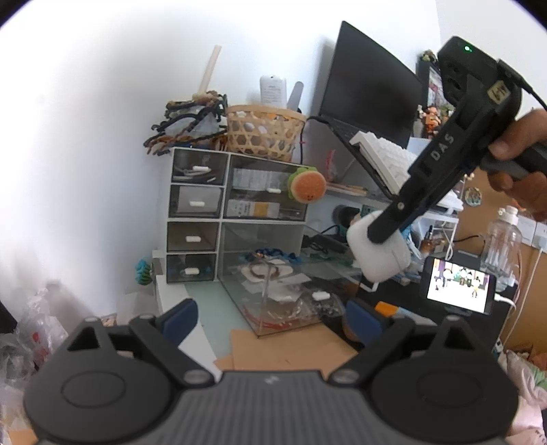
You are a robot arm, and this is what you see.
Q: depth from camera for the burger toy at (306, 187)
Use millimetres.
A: Around 355mm.
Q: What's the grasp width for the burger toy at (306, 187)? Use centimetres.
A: I'd put it at 5.5cm.
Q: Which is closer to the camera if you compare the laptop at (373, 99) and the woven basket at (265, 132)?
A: Pretty sure it's the woven basket.
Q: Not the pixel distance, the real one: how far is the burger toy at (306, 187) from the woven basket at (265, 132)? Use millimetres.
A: Around 99mm, point to point.
